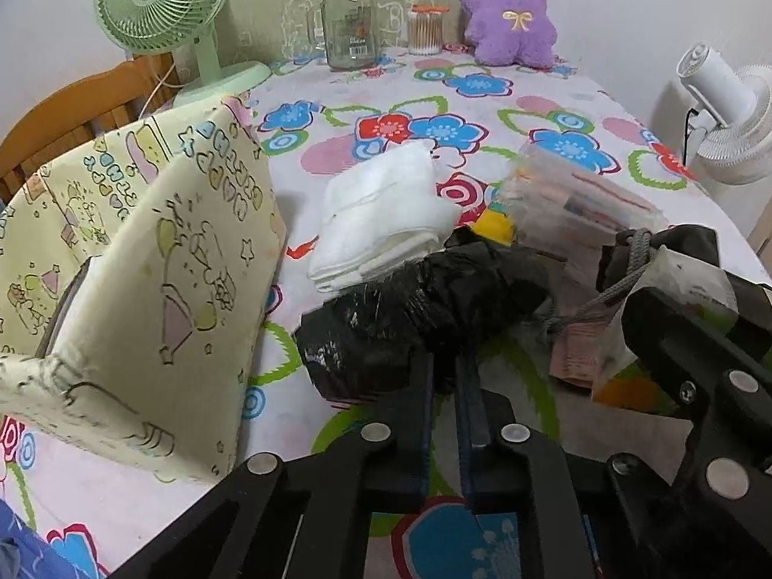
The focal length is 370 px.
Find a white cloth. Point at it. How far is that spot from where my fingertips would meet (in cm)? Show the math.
Where the fingertips would meet: pixel (437, 362), depth ~ 13.1 cm
White cloth: pixel (383, 215), depth ~ 17.0 cm
Ahead = object depth - fingertip depth = 17.0 - 13.1 = 3.9 cm
Right of the fingertips ~ -2.6 cm
Down from the fingertips ~ -5.9 cm
Distance = sqrt(ahead**2 + right**2 + down**2) = sqrt(3.9**2 + (-2.6)**2 + (-5.9)**2) = 7.5 cm
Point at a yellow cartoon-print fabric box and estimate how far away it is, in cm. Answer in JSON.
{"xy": [140, 378], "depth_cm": 7.2}
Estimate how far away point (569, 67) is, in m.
0.477
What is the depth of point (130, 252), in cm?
7.4
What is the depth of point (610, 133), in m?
0.318
